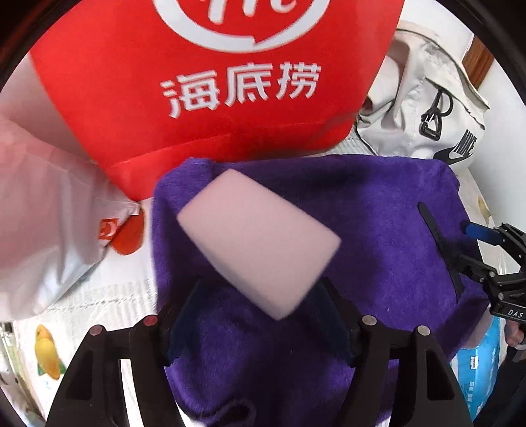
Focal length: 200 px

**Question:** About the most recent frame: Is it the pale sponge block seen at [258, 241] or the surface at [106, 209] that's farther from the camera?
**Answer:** surface at [106, 209]

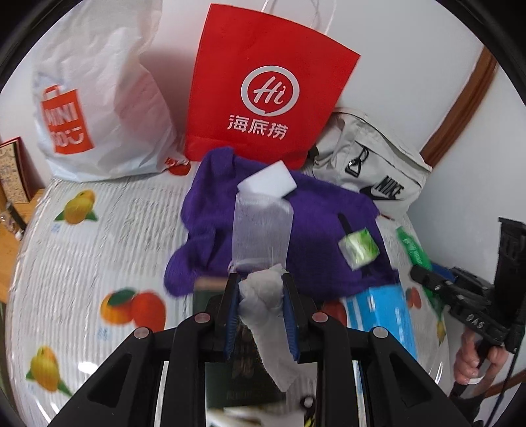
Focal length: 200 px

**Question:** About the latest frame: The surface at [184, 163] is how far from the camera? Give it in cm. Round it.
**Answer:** 33

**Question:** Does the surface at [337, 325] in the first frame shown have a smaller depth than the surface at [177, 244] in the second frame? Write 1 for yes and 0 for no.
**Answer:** 1

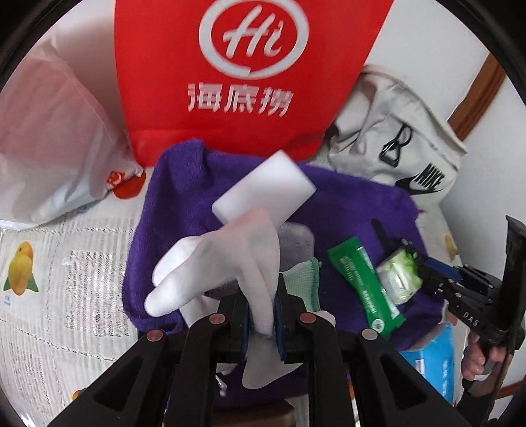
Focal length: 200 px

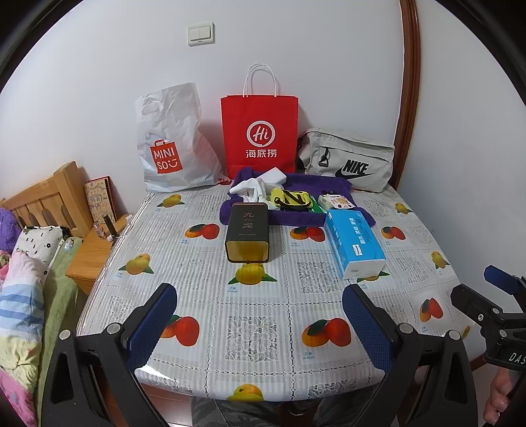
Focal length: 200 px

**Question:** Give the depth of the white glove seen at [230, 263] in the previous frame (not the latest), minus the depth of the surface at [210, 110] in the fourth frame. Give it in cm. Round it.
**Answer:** -51

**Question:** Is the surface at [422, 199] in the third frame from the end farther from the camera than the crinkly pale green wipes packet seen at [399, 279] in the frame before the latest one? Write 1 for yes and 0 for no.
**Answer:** 1

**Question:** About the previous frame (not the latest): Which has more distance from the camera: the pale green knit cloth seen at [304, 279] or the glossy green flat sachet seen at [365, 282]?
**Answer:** glossy green flat sachet

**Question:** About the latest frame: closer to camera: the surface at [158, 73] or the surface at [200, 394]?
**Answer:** surface at [200, 394]

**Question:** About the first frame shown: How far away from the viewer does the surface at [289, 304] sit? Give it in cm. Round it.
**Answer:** 7

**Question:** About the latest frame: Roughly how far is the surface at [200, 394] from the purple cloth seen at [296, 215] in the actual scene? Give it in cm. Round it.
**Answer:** 41

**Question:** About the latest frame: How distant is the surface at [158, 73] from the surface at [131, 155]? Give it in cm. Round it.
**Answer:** 34

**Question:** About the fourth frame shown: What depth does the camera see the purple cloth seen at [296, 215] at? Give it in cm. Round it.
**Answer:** 46

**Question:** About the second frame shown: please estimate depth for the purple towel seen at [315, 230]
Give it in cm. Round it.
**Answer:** 33

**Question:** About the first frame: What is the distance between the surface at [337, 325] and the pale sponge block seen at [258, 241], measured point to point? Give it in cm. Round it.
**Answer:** 5

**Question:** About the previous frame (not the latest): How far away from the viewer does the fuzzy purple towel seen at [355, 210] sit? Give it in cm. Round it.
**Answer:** 24

